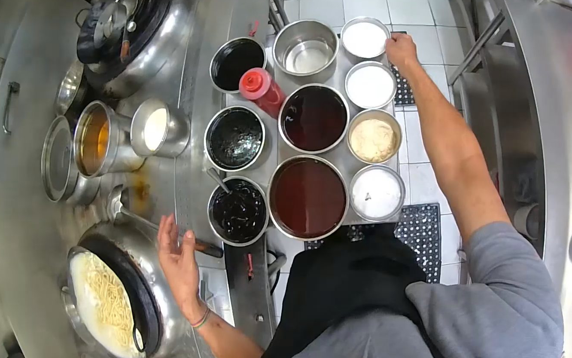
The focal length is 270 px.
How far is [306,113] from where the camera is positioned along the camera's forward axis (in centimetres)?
149.3

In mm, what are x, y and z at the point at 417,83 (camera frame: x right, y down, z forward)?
(243, -182, 431)

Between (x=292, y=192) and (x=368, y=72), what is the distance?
0.746 metres

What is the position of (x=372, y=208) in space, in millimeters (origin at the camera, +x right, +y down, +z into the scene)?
(190, 66, 561)

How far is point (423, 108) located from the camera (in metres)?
0.420

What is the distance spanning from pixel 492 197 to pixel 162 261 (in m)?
0.512

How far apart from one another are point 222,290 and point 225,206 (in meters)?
0.250

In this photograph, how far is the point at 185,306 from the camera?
0.391m

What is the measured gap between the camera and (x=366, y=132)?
0.609 metres

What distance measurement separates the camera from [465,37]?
114.7 centimetres

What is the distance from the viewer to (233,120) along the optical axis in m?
0.617

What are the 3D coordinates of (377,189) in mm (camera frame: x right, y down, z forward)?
(200, 23, 560)

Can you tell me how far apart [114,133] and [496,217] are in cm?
86.4

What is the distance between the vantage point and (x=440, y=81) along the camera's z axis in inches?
49.30

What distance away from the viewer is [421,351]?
0.587ft

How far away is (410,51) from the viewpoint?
0.461m

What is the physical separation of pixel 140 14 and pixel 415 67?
921 millimetres
